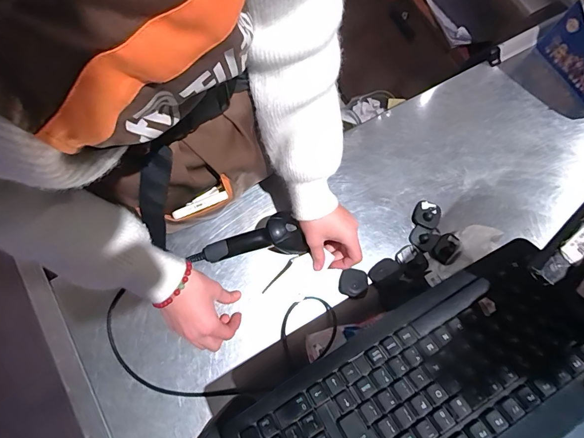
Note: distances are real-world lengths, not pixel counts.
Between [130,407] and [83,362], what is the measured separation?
0.093m

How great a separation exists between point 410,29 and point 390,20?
0.081 m

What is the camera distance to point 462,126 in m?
0.670

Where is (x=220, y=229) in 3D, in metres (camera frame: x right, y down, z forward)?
(-0.115, 0.016, 0.599)

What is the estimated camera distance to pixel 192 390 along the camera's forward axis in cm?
52.3

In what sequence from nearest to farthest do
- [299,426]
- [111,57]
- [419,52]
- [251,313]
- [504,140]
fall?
[111,57] < [299,426] < [251,313] < [504,140] < [419,52]

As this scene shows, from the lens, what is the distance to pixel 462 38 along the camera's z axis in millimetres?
910

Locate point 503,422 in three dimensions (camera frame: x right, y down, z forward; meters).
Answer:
(0.184, 0.176, 0.326)

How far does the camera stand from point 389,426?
0.338m

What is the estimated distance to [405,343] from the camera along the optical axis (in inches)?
14.96

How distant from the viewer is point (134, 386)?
519mm

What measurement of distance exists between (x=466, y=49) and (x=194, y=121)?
84.3cm

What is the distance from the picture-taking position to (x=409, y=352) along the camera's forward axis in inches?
14.73

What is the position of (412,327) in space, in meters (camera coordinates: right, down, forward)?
(0.124, 0.112, 0.388)

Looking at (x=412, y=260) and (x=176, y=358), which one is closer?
(x=176, y=358)

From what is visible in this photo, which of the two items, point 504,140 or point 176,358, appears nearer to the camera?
point 176,358

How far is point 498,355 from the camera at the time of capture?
35.9cm

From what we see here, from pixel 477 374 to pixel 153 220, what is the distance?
0.383 m

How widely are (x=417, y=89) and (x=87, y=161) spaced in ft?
3.523

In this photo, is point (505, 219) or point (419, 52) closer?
point (505, 219)

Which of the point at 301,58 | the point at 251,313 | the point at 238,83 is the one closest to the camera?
the point at 301,58

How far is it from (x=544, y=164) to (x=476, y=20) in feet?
1.362

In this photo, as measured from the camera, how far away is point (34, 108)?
0.202 meters
